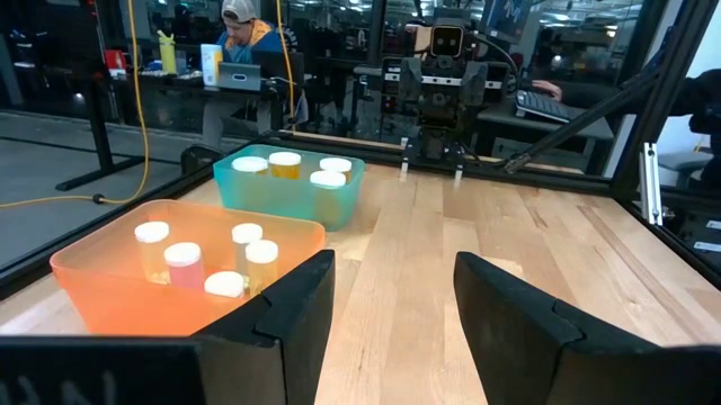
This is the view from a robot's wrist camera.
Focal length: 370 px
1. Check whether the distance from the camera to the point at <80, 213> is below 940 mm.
nope
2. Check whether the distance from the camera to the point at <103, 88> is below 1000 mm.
nope
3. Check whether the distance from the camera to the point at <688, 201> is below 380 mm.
nope
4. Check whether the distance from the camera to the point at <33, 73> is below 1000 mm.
nope
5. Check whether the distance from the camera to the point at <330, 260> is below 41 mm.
nope
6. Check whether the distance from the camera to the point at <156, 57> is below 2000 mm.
nope
